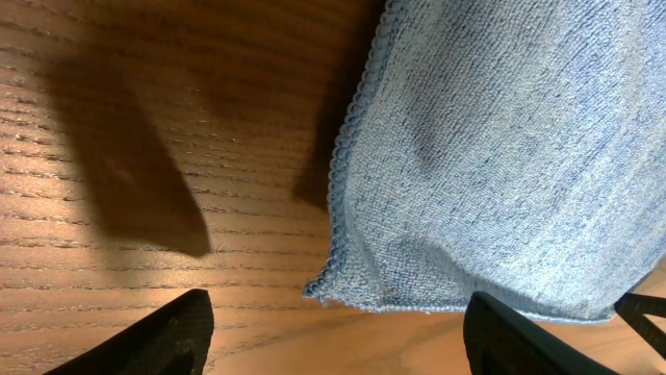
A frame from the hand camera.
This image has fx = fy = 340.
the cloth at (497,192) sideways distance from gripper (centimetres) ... right: 7
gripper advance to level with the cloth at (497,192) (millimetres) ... 57
